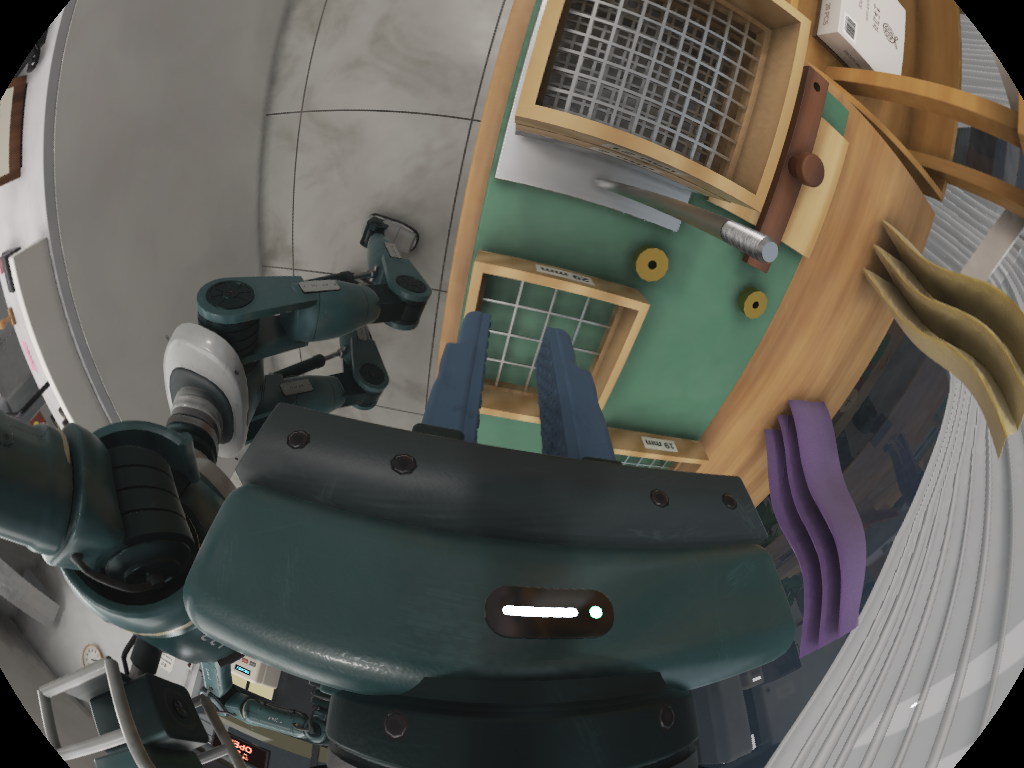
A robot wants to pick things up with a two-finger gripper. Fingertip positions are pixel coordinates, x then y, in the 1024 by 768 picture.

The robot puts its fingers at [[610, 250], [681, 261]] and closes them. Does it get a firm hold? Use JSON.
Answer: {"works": true}

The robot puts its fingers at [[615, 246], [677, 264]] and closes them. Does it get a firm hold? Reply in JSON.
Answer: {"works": true}

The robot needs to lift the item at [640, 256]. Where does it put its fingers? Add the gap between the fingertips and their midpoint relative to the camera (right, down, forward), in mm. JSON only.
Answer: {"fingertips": [[618, 240], [669, 280]], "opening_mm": 65, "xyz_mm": [122, -112, 294]}

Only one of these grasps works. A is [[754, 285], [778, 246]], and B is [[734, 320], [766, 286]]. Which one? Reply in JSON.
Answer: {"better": "B", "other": "finger_hits_object"}

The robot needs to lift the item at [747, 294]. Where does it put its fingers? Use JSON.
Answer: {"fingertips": [[735, 318], [761, 279]]}

